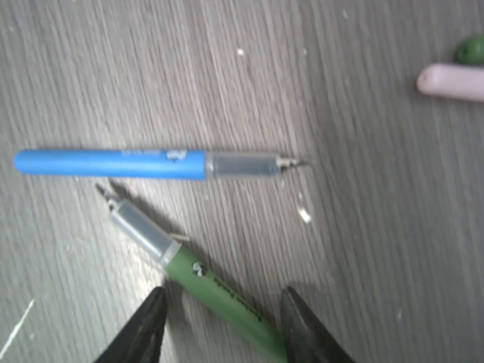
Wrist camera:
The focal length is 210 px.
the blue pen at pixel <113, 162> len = 123 mm
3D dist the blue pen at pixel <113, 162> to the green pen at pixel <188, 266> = 51 mm
